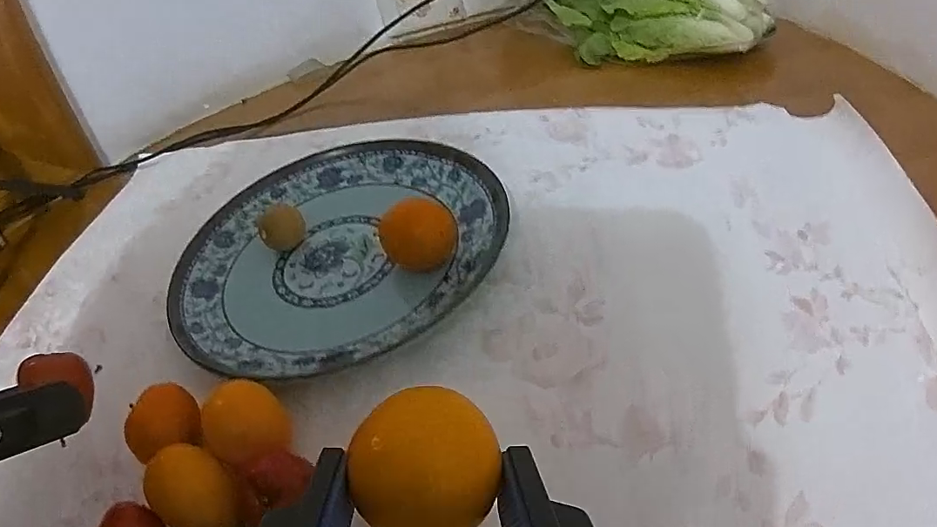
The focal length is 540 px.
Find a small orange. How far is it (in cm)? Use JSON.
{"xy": [415, 228], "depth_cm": 22.9}
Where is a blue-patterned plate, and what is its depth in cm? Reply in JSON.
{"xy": [255, 311], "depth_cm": 25.1}
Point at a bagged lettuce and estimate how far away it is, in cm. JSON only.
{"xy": [633, 9], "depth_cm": 36.3}
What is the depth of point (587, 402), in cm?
18.8
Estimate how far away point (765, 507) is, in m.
0.14
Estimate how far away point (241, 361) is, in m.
0.22
